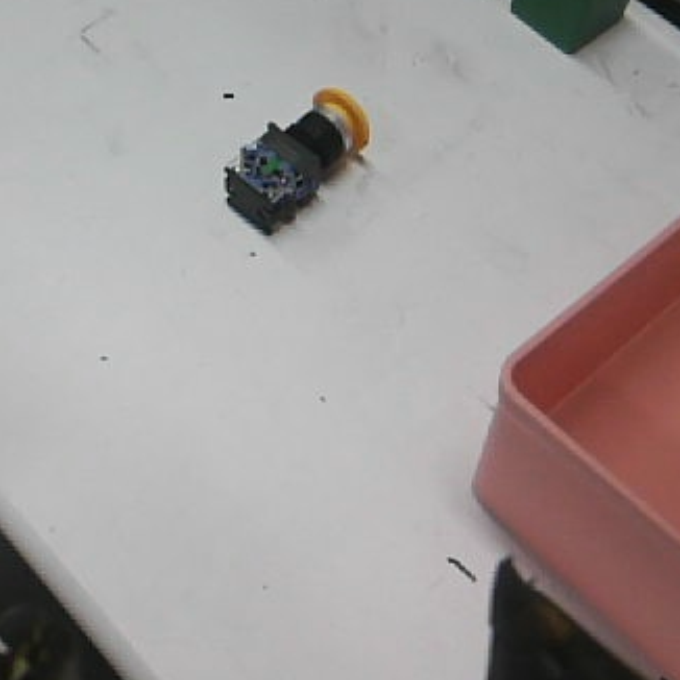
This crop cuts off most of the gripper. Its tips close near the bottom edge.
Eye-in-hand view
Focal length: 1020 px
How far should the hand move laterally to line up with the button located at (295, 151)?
right 0.013 meters

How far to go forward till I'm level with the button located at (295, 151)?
0.432 meters

